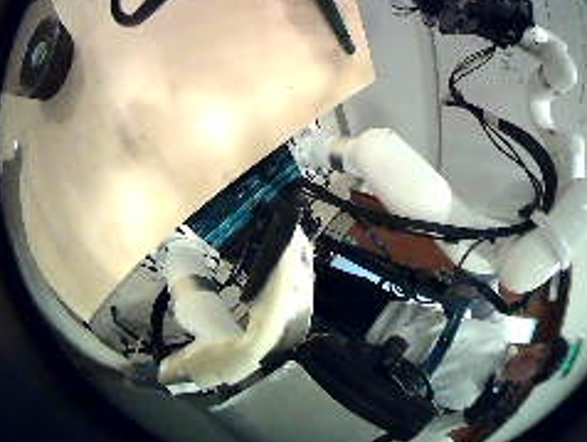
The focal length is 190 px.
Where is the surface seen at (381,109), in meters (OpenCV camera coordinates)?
(0.599, -0.738, 1.031)

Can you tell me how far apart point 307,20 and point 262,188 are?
468mm

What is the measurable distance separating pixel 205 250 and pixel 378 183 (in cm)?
42.1

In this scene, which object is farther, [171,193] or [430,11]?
[171,193]

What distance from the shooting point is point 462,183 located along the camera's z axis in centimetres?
99.2

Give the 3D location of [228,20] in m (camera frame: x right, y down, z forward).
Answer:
(-0.159, -0.357, 0.219)

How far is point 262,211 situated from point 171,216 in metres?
0.247

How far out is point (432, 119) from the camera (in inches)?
31.80

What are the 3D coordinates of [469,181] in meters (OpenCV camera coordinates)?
(1.206, -0.162, 0.930)

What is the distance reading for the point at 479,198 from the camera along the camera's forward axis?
3.162 ft

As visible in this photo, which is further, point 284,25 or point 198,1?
point 284,25

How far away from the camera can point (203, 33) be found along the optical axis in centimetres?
21.5

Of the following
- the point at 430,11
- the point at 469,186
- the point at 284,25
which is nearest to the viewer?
the point at 430,11

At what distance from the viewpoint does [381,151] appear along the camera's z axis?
301 mm

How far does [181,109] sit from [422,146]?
1361 mm

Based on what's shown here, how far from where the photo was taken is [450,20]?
0.112 metres

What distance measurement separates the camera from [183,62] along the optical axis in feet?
0.762

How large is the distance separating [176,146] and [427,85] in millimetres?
1180

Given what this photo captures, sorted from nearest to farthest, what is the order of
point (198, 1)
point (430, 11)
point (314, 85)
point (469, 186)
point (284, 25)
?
point (430, 11)
point (198, 1)
point (284, 25)
point (314, 85)
point (469, 186)

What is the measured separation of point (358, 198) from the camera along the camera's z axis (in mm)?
1876

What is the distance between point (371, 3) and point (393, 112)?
72.9cm

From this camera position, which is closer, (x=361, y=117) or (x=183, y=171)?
(x=183, y=171)

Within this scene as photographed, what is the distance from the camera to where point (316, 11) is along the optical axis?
279 mm
